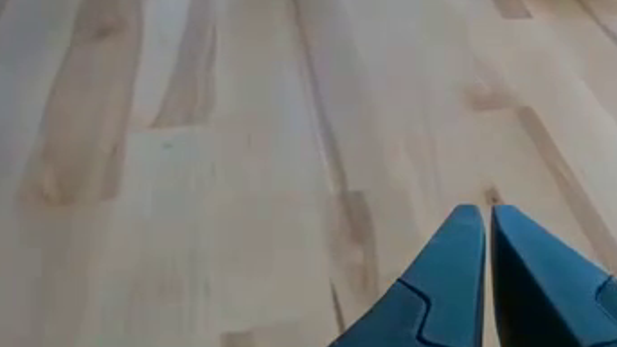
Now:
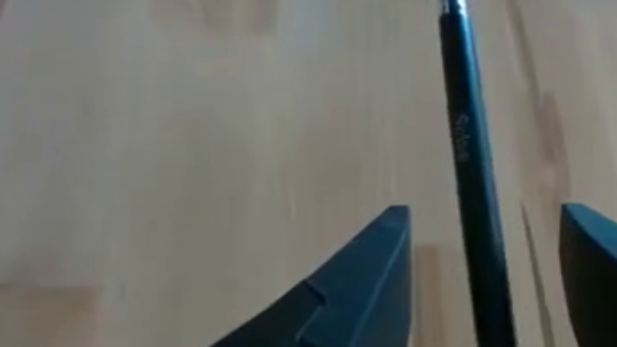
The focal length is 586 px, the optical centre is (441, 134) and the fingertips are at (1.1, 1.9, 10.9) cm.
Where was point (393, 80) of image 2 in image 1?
[216, 211]
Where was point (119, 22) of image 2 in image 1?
out of view
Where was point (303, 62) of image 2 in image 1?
[139, 214]
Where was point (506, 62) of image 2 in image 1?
[318, 174]
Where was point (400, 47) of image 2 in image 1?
[224, 185]
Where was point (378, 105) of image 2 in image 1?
[202, 232]
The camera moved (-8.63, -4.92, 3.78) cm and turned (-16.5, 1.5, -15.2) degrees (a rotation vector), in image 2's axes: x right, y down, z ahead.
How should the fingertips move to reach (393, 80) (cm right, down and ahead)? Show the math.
Match in image 1: (216, 211)
Lens distortion: small
Corrected for the turn = (216, 211) rotated by (16.5, -1.5, 15.2) degrees = (204, -23)
Shift in x = 204 − 393 = -189 px
Pixels from centre = 204 − 441 = -237 px
Depth = (focal length × move right − pixels from centre × move ahead) ÷ shift = (586 × (-8.63) − (-237) × 3.78) ÷ (-189) = (-5057.18 − (-895.86)) ÷ (-189) = -4161.32 ÷ (-189) = 22.0 cm
Right of the camera = (x − centre x) × depth ÷ focal length = (393 − 441) × 22.0 ÷ 586 = -1.8 cm
Down from the camera = (y − centre y) × depth ÷ focal length = (80 − 134) × 22.0 ÷ 586 = -2.0 cm
From the fingertips = (right, down, depth) − fingertips = (-1.8, -2.0, 22.0) − (1.1, 1.9, 10.9) = (-2.9, -3.9, 11.1) cm
Between the fingers? no
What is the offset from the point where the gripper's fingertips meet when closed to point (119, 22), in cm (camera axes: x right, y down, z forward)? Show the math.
Match in image 1: out of view, so can't triangulate
Depth by eye ≈ 20.0 cm
Right of the camera = (x − centre x) × depth ÷ focal length = (119 − 441) × 20.0 ÷ 586 = -11.0 cm
Down from the camera = (y − centre y) × depth ÷ focal length = (22 − 134) × 20.0 ÷ 586 = -3.8 cm
From the fingertips = (right, down, depth) − fingertips = (-11.0, -3.8, 20.0) − (1.1, 1.9, 10.9) = (-12.1, -5.7, 9.1) cm
Between the fingers? no
